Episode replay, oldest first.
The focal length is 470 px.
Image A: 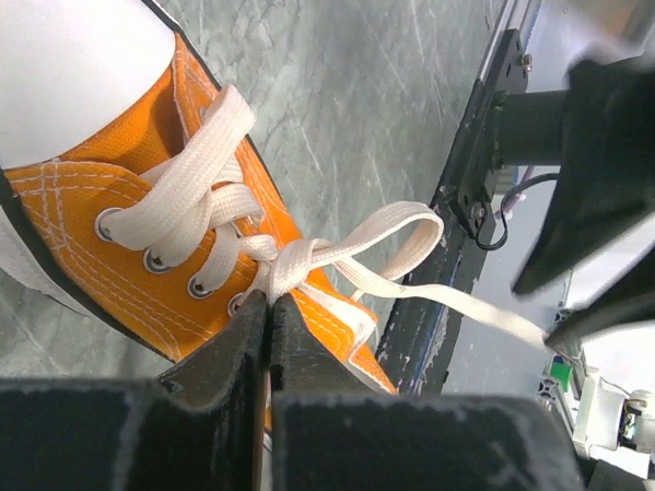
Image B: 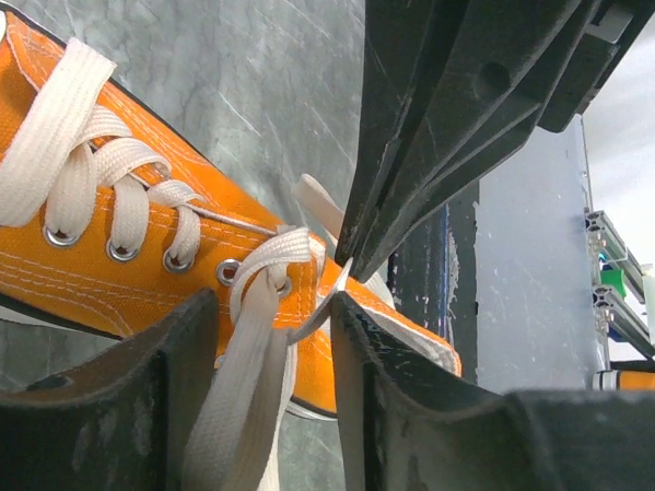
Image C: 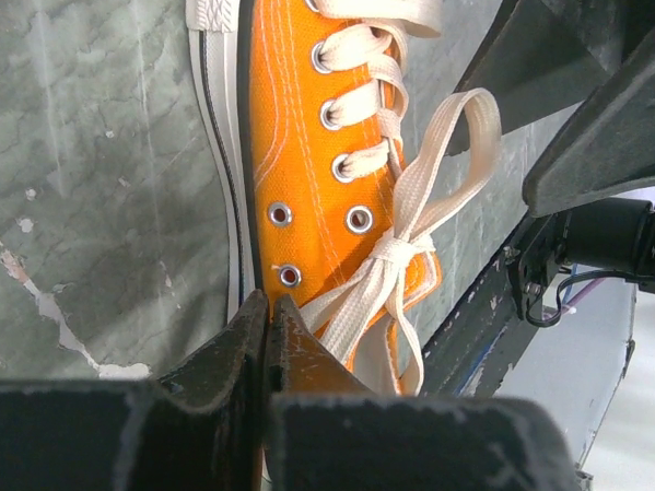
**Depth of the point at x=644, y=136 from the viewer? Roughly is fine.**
approx. 126mm

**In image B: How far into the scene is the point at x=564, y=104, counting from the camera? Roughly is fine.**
approx. 149mm

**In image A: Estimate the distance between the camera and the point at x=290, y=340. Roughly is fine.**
approx. 101mm

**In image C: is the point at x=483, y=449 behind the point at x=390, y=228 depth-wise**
nope

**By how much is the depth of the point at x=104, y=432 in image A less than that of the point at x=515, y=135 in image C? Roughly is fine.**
320mm

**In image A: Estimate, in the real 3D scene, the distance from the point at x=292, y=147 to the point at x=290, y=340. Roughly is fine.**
approx. 148mm

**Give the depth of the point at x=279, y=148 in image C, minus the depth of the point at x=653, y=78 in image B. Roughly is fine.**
-936mm

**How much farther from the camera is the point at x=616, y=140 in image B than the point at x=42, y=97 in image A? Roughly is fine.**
1222mm

